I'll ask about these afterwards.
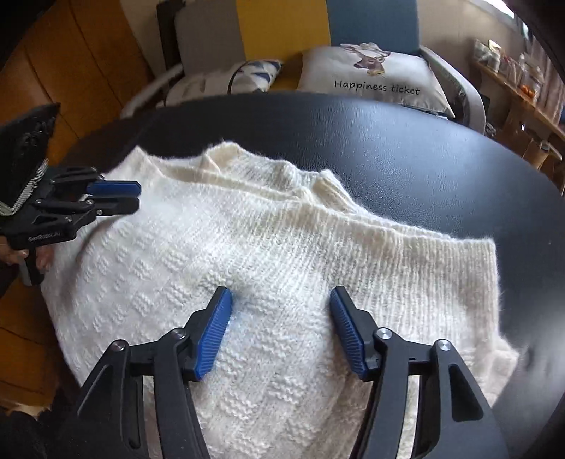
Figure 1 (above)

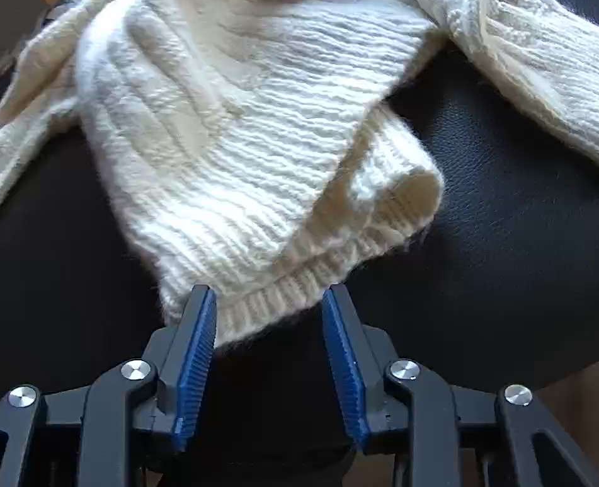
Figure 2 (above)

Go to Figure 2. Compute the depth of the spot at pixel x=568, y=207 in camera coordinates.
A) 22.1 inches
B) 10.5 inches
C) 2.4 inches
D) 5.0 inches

D

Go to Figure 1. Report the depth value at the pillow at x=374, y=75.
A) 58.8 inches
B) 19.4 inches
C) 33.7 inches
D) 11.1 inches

B

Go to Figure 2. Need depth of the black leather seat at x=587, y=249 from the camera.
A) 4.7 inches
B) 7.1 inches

A

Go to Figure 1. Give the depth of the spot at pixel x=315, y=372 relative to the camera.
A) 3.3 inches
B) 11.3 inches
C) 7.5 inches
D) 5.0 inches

A

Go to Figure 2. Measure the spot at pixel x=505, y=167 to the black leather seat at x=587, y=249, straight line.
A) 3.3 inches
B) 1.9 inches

B

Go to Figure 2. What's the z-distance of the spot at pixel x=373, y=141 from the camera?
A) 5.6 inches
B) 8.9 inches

A

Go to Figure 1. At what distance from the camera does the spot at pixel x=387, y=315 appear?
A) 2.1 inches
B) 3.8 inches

B

